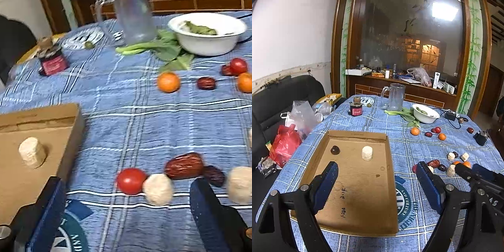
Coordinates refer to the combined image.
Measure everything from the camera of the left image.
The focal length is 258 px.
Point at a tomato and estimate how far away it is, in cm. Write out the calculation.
Pixel: (130, 181)
Edge pixels: (125, 194), (135, 168)
Size in the image = √((135 - 125)² + (194 - 168)²) = 28 px
Real size ≈ 2.9 cm
Distance = focal length × real size / size in the image = 258 × 2.9 / 28 = 26.7 cm
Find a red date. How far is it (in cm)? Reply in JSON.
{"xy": [185, 165], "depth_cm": 26.0}
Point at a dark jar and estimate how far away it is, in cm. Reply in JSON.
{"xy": [50, 61], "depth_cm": 53.9}
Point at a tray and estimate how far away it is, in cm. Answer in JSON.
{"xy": [31, 114], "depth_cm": 39.4}
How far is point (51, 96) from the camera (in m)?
0.47
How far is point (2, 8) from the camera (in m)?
1.42
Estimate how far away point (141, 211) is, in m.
0.25
